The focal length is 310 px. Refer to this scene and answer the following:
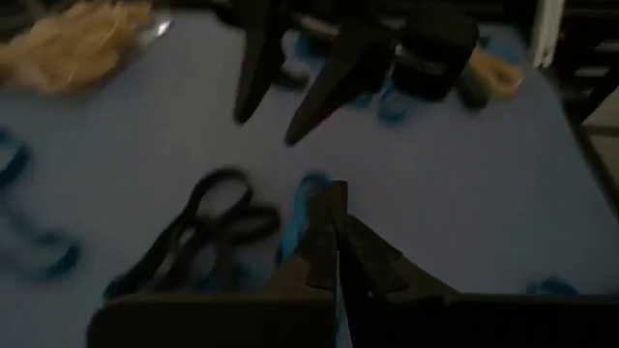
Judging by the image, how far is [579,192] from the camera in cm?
30.0

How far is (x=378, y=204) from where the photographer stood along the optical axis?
29.5 centimetres

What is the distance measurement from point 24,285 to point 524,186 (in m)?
0.454

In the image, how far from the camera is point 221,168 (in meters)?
0.323

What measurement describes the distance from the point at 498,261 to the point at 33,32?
0.589 metres

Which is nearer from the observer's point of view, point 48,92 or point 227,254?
point 227,254

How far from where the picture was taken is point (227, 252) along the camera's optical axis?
0.252m

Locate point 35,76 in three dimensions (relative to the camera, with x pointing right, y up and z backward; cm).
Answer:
(-33.2, 12.0, -37.2)

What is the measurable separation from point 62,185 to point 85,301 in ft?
0.442

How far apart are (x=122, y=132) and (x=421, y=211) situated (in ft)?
1.103

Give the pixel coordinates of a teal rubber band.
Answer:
[296, 218]

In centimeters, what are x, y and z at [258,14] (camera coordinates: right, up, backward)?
(-3.3, 10.0, -19.3)

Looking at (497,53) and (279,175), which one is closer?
(279,175)

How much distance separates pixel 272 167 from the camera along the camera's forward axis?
0.323 metres

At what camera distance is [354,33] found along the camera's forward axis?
7.13 inches

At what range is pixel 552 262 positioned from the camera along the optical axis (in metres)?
0.259

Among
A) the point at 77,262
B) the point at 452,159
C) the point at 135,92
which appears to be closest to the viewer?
the point at 77,262

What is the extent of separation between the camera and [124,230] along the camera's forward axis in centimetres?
28.2
